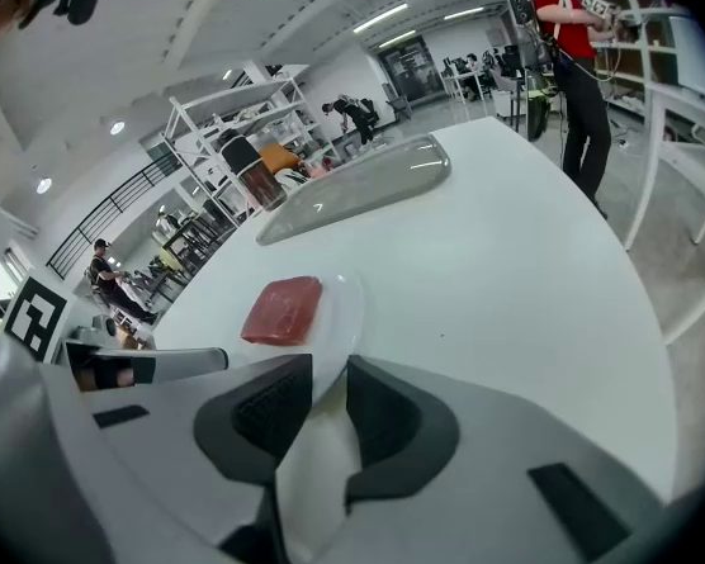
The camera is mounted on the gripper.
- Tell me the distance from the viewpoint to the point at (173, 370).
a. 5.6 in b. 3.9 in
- b. 3.9 in
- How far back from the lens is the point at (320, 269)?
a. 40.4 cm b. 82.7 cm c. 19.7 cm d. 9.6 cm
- c. 19.7 cm
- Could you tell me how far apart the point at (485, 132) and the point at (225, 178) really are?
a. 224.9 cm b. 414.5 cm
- a. 224.9 cm
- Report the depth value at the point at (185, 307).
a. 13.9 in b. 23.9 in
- a. 13.9 in
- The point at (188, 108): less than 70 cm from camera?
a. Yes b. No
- b. No
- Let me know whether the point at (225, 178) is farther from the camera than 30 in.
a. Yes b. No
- a. Yes
